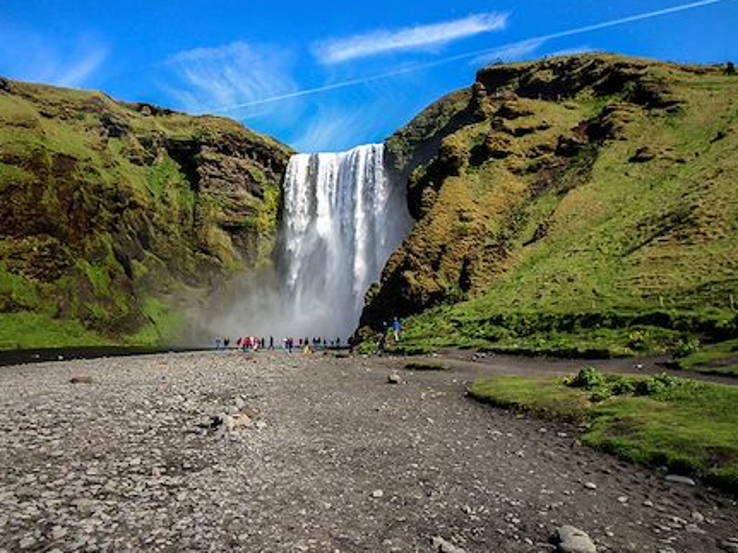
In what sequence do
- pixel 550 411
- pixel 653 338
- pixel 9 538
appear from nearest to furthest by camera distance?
pixel 9 538
pixel 550 411
pixel 653 338

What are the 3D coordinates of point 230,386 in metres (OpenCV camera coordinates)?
(-8.14, 6.38, 29.89)

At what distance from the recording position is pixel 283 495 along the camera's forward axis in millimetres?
12128

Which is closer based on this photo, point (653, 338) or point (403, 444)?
point (403, 444)

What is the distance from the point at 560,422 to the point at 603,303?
25.5 meters

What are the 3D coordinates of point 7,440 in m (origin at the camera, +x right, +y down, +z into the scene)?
(-11.03, 5.03, 14.89)

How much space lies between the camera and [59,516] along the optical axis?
393 inches

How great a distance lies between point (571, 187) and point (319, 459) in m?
61.1

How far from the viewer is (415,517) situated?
1120 cm

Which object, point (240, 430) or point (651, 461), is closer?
point (651, 461)

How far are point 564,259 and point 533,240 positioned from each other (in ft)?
26.1

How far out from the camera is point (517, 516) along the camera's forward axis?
11.4 metres

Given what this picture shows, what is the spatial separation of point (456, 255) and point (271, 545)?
56167mm

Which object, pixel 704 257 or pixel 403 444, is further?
pixel 704 257

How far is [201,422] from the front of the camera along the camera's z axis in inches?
745

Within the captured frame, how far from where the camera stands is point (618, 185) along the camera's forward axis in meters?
64.8

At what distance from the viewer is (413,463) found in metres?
15.0

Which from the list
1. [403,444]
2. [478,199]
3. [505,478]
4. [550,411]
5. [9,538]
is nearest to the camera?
[9,538]

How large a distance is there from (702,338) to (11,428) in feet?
118

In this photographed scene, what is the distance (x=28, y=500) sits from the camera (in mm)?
10568

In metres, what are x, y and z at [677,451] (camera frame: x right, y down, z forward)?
(7.93, 4.54, 14.93)

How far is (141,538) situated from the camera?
9377 mm

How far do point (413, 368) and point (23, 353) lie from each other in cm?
6189
